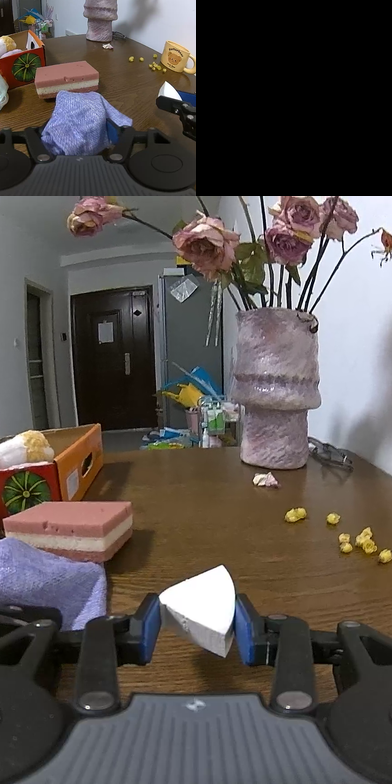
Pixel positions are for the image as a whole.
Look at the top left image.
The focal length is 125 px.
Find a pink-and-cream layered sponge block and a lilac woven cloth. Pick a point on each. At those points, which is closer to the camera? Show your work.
Pink-and-cream layered sponge block: at (67, 79), depth: about 18.4 cm
Lilac woven cloth: at (81, 121), depth: about 10.6 cm
Compare the depths: 10.6 < 18.4
Answer: lilac woven cloth
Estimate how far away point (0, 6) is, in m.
2.85
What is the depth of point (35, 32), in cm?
194.4
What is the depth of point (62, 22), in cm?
141.8
